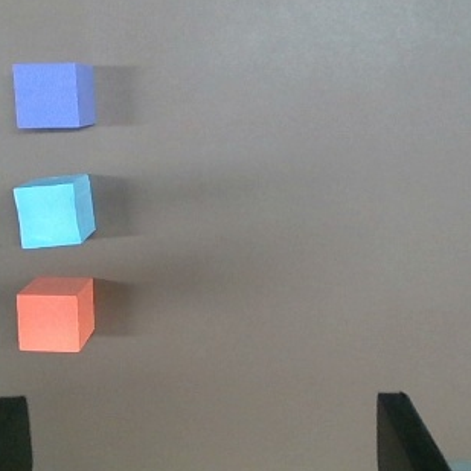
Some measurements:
Width-wise, the orange block at (54, 305) comes in at 0.08 m.
The span of the blue block at (54, 206) from edge to edge is 0.07 m.
The camera sees the orange block at (54, 305) at a depth of 0.59 m.
